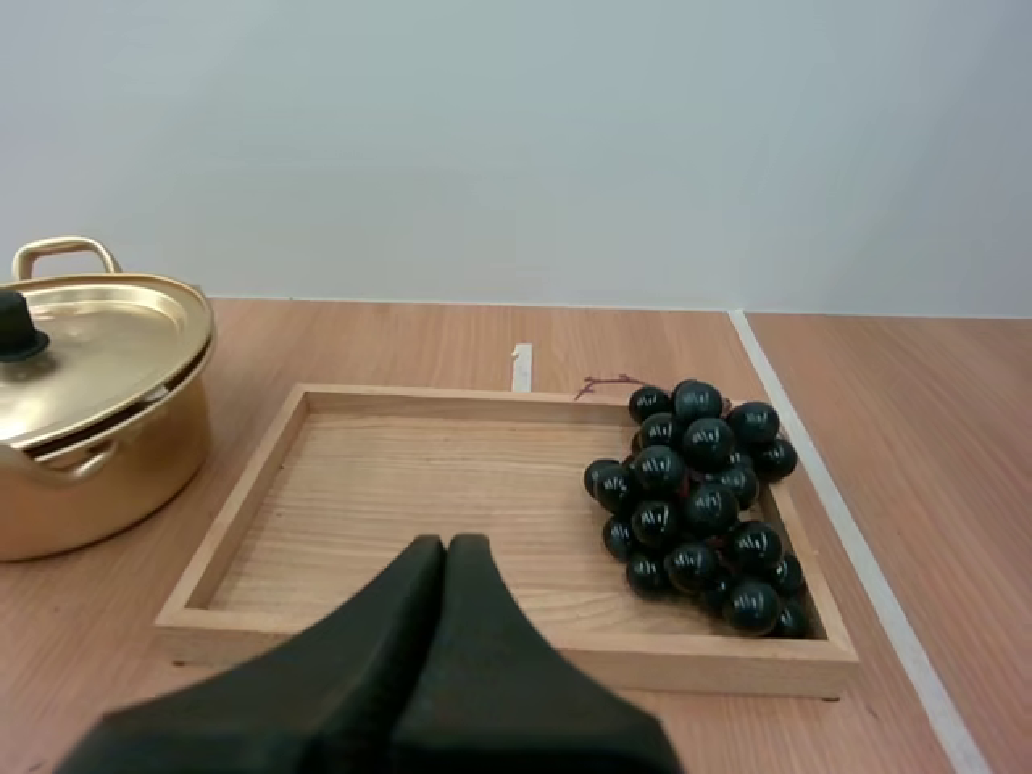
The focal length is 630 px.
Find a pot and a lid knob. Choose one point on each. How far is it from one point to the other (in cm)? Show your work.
Pot: pixel (105, 353), depth: about 29.5 cm
Lid knob: pixel (23, 342), depth: about 28.5 cm
Difference in the image plane: about 3.1 cm
Depth difference = 29.5 - 28.5 = 1.0 cm
Distance = sqrt(difference in the image plane^2 + depth difference^2) = sqrt(3.1^2 + 1.0^2) = 3.3 cm
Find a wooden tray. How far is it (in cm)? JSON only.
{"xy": [357, 471], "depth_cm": 32.6}
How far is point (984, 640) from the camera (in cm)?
26.0
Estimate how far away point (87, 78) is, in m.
0.41
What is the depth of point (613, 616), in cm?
25.8
